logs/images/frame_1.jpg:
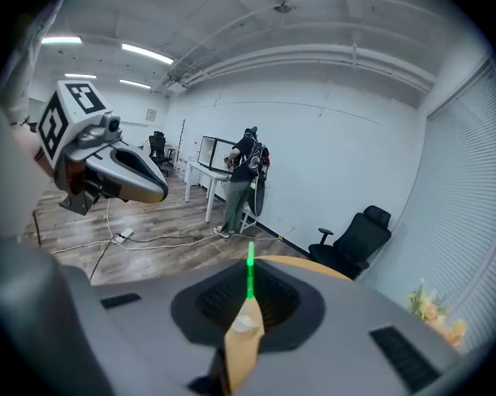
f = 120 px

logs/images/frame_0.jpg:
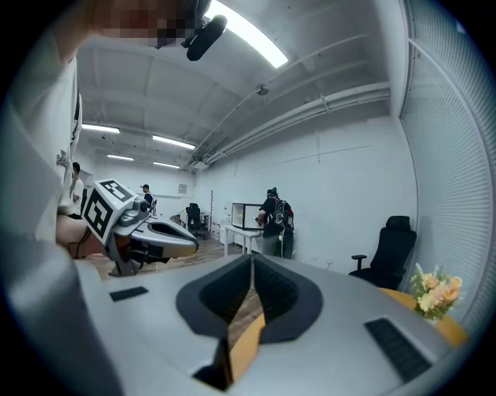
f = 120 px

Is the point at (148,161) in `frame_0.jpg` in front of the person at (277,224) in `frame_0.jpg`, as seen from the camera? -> No
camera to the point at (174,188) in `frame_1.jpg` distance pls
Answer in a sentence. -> In camera coordinates, the point at (174,188) in `frame_1.jpg` has a depth of 263 centimetres.
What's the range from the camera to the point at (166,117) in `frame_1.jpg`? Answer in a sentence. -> From the look of it, the point at (166,117) in `frame_1.jpg` is 476 centimetres from the camera.
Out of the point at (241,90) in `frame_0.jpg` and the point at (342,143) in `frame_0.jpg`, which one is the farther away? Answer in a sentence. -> Between the point at (241,90) in `frame_0.jpg` and the point at (342,143) in `frame_0.jpg`, the more distant from the lens is the point at (241,90) in `frame_0.jpg`.
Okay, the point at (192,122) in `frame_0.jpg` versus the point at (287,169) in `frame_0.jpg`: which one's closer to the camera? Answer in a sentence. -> When the point at (192,122) in `frame_0.jpg` and the point at (287,169) in `frame_0.jpg` are compared by distance to the camera, the closer is the point at (287,169) in `frame_0.jpg`.
